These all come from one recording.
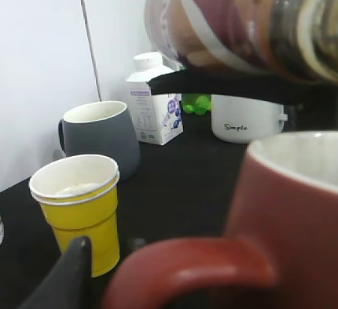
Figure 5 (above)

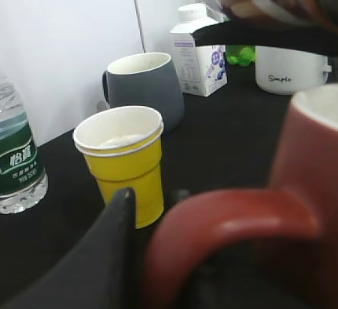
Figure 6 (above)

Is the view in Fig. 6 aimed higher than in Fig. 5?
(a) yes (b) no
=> b
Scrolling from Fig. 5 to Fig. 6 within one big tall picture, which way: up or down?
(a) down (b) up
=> a
